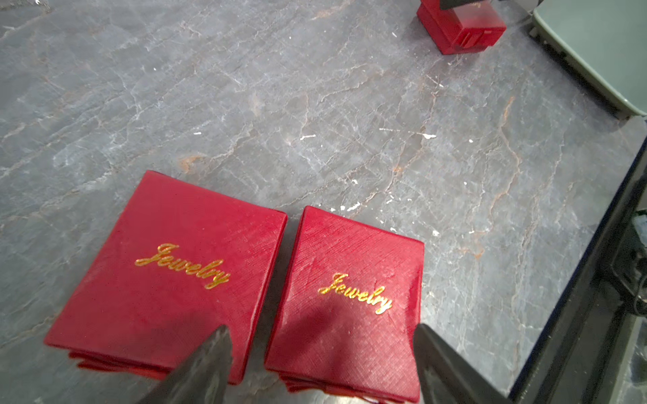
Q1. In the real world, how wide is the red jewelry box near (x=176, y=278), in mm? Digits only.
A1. 83

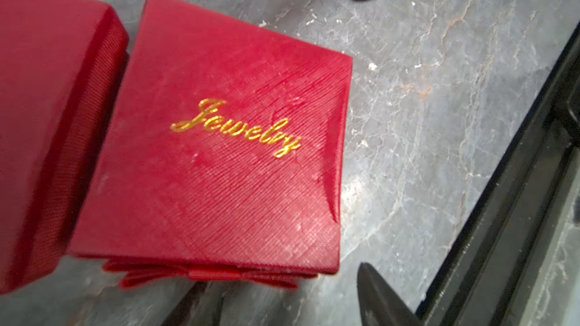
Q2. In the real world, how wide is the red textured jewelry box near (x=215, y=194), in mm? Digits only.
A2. 81

